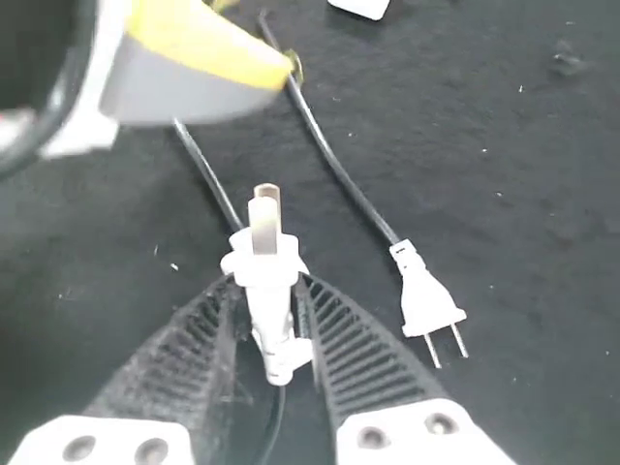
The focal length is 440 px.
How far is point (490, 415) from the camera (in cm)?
17.9
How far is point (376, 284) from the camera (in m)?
0.19
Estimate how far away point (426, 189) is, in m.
0.20
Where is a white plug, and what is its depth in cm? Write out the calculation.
Pixel: (431, 310)
Opposite edges: (405, 320), (446, 288)
Size in pixels = sqrt((446 - 405)^2 + (320 - 288)^2) = 52 px
Physical size: about 2.1 cm
Depth = focal length * physical size / size in pixels = 440 * 2.1 / 52 = 17.8 cm
